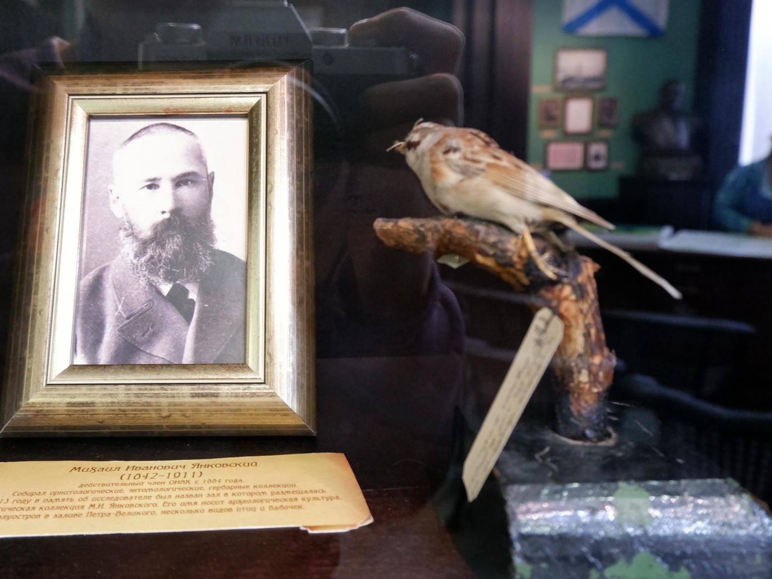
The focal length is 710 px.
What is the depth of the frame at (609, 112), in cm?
468.2
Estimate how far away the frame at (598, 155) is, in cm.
472.2
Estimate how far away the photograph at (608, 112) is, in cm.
468.2
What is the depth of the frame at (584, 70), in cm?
464.5
